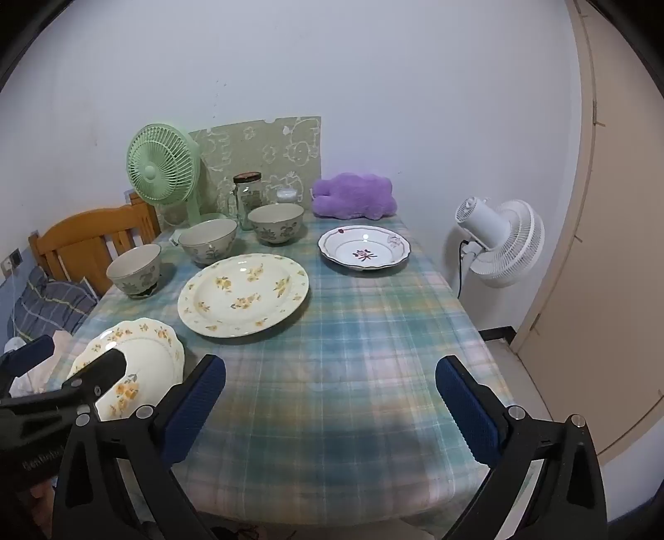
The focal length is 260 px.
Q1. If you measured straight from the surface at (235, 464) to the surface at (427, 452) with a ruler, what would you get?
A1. 18.7 cm.

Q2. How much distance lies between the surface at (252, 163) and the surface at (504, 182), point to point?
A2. 84.3 cm.

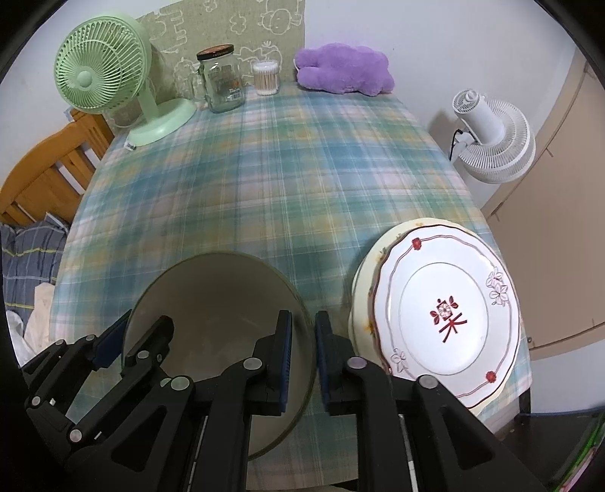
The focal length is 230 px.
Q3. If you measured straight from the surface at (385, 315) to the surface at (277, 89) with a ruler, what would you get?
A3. 50.2 cm.

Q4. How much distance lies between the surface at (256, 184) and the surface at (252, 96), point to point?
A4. 29.5 cm.

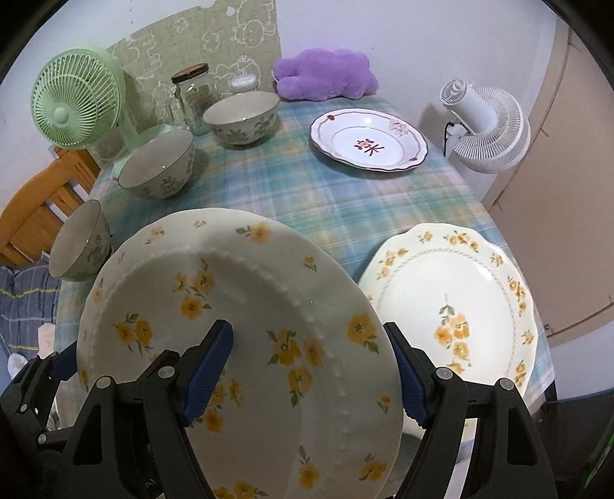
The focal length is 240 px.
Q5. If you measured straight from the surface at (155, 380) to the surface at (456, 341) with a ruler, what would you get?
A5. 24.0 cm.

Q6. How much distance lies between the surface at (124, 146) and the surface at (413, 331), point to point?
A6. 67.2 cm.

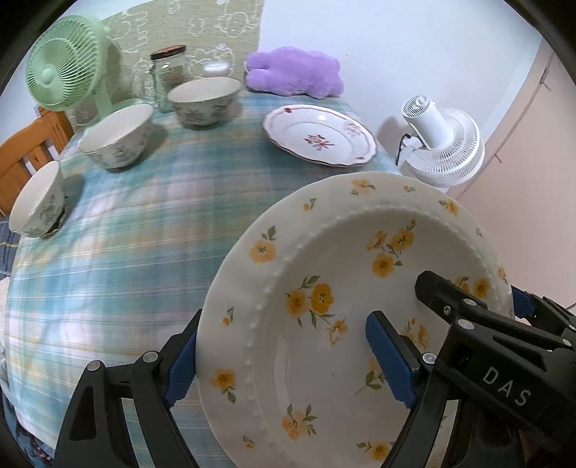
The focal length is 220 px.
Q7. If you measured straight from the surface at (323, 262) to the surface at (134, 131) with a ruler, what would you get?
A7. 28.1 cm.

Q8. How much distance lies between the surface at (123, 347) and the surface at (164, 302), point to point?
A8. 6.6 cm.

